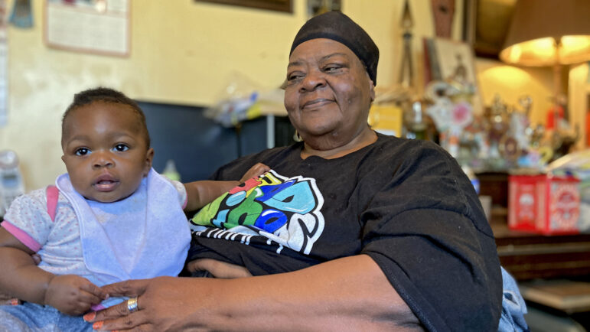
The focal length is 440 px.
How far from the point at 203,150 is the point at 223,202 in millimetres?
1407

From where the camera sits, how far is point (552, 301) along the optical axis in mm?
1949

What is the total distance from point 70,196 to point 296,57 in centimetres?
66

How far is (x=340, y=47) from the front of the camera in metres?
1.17

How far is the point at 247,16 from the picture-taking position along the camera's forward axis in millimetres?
2701

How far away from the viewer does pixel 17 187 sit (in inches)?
82.3

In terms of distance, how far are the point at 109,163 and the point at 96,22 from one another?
1.72 metres

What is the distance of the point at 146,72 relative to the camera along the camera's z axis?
2475 mm

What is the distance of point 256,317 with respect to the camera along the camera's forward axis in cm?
81

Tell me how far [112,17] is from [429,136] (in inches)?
74.6

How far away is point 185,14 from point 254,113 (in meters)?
0.82

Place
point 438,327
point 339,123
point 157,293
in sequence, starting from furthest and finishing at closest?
point 339,123 → point 157,293 → point 438,327

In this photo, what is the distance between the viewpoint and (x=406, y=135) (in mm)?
2512

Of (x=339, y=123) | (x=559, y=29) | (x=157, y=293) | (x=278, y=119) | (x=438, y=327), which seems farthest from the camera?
(x=559, y=29)

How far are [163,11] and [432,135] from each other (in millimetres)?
1705

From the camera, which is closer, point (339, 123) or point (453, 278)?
point (453, 278)

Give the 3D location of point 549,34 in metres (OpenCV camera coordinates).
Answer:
(1.51, -0.78, 2.62)

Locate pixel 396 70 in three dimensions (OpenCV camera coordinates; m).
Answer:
(0.71, -0.67, 3.09)

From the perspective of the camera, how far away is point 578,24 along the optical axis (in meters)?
2.55

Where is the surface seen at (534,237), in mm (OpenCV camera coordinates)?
(1173, 351, 2168)

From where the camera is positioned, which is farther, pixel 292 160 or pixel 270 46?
pixel 270 46

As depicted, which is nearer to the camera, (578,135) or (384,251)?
(384,251)

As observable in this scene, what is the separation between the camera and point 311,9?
2.86 metres
